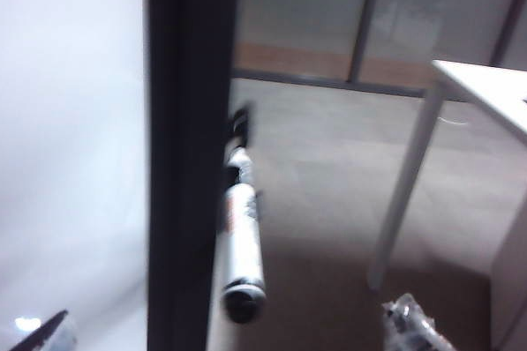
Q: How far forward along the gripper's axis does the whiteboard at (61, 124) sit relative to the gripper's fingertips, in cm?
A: 9.7 centimetres ahead.
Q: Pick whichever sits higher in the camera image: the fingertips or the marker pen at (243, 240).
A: The marker pen at (243, 240) is higher in the camera image.
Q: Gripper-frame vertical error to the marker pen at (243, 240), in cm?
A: It's 4.4 centimetres down.
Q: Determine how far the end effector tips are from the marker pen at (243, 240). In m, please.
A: 0.084 metres from the fingertips.
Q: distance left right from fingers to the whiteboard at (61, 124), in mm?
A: From here, 85 millimetres left.
